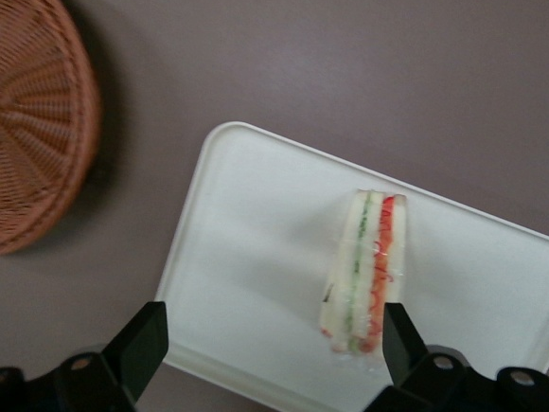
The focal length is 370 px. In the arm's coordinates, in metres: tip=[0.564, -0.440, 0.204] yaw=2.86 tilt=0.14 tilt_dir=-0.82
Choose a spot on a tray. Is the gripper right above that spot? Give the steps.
Tray: pixel (256, 232)
Spot straight below the gripper: (316, 224)
Gap right in the picture ≈ -0.061 m
Gap up in the picture ≈ -0.009 m
Picture right, in the arm's axes = (cos(yaw), sin(yaw)) = (cos(2.86), sin(2.86)) = (-0.961, 0.278)
Picture up, in the arm's axes = (-sin(yaw), cos(yaw)) = (-0.278, -0.961)
Move = gap right × picture right + gap up × picture up = -0.061 × (-0.961, 0.278) + (-0.009) × (-0.278, -0.961) = (0.061, -0.008) m
New position = tip + move = (0.564, -0.440) + (0.061, -0.008) = (0.625, -0.448) m
Length of the move = √(0.061² + (-0.008)²) = 0.062 m
Lined up (within 0.02 m)? 0.062 ≥ 0.02, so no
